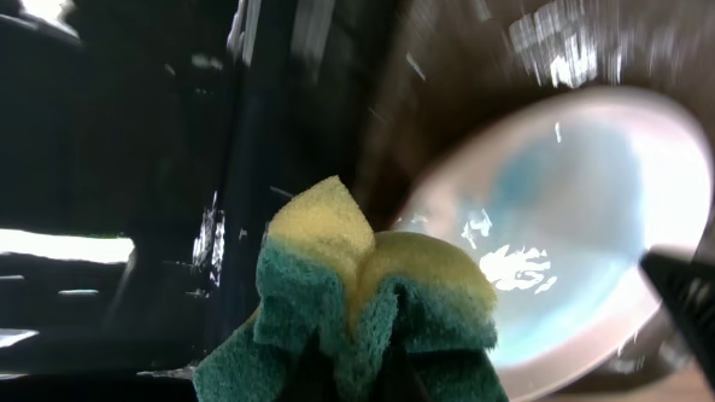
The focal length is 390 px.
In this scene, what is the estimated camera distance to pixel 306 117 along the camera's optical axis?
0.483 ft

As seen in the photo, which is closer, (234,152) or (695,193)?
(234,152)

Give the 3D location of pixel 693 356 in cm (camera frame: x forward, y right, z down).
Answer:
(20.4, 17.8, 8.2)

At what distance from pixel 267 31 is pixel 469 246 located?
0.439ft

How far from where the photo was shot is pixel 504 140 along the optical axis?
17.3 cm

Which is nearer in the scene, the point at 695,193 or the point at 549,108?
the point at 549,108

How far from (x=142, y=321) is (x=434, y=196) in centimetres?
14.2

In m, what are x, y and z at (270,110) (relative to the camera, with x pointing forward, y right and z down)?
(0.144, -0.032, -0.033)

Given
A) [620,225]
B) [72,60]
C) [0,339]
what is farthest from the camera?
[620,225]

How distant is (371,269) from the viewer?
0.090m

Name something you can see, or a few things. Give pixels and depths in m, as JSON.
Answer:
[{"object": "glossy black tray", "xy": [104, 193], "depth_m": 0.143}]

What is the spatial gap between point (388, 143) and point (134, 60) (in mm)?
94

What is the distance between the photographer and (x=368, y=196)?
0.553 ft

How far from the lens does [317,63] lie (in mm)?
139

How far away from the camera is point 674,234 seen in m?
0.230

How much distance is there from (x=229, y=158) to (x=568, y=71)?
14.5 cm

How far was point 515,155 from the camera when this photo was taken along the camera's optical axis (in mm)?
177

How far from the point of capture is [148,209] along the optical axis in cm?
15.0
